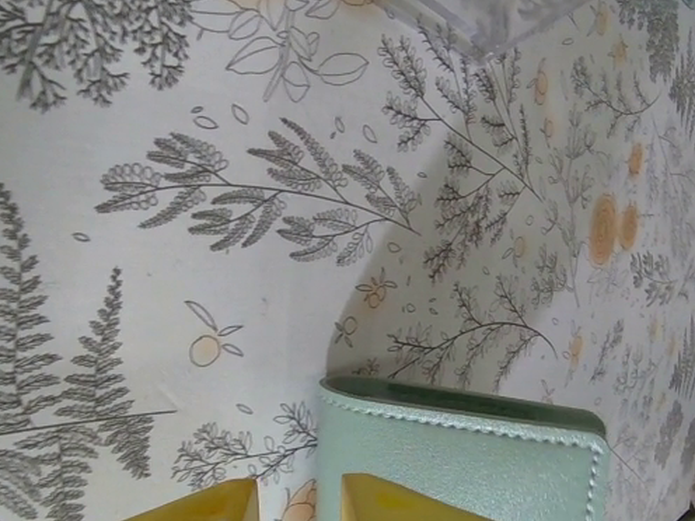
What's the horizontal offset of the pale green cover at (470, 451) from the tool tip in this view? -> 4.2 centimetres right
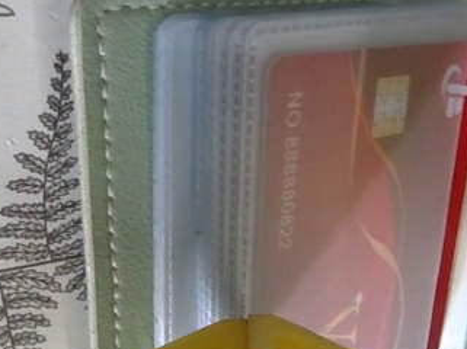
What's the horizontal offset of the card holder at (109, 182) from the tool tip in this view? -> 2.2 centimetres left
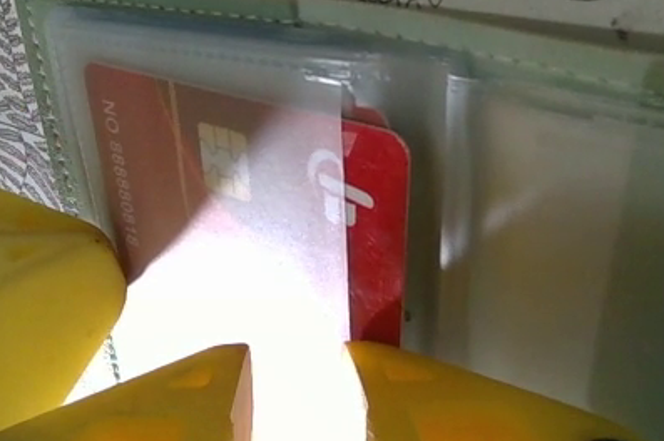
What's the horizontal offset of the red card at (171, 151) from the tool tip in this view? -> 2.0 centimetres left
